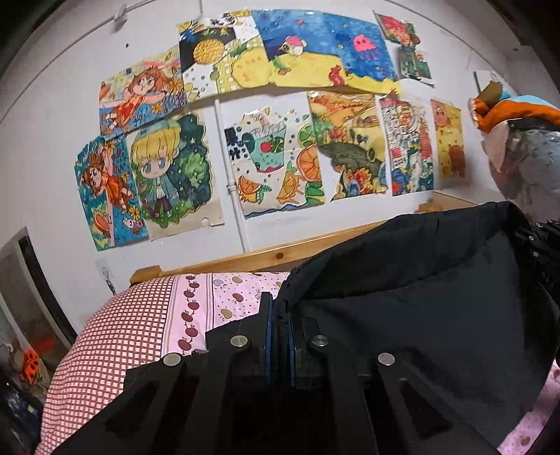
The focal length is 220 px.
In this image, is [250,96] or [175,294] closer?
[175,294]

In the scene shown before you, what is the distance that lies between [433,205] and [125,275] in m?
1.190

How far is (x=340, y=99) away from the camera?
55.5 centimetres

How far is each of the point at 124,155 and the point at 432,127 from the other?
114.6 centimetres

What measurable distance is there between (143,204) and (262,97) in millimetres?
479

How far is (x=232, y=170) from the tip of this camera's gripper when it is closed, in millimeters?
532

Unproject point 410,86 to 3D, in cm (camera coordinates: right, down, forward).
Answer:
(52.6, -61.2, 55.5)

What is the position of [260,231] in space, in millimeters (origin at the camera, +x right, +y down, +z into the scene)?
(-49, -37, 668)

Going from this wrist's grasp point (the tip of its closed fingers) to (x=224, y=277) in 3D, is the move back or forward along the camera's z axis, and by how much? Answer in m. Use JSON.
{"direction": "forward", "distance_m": 0.272}

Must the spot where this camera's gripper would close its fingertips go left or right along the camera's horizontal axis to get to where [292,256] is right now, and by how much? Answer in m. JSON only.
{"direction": "right", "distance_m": 0.048}

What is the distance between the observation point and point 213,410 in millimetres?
44

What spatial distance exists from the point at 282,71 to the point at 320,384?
0.702 meters

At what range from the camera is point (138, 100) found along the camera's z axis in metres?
0.446

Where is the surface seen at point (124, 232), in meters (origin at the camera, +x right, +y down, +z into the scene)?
(-0.501, -0.035, 0.583)

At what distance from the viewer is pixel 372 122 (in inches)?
23.46

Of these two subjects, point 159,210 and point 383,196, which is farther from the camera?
point 383,196

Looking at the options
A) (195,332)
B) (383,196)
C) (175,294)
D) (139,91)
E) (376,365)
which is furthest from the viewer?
(383,196)

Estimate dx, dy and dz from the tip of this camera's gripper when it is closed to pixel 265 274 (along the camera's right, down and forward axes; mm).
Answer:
(-22, 31, 310)

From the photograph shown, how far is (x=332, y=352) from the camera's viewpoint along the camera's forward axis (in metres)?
0.070

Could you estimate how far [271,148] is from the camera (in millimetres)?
584

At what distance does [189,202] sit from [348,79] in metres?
0.642

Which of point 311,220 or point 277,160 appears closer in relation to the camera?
point 277,160

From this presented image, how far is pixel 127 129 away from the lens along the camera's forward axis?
1.547ft

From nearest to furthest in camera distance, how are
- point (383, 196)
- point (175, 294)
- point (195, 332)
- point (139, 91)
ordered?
point (195, 332) < point (175, 294) < point (139, 91) < point (383, 196)

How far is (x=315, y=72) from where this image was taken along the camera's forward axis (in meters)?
0.506

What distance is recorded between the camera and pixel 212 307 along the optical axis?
33.4 centimetres

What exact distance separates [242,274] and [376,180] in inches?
22.00
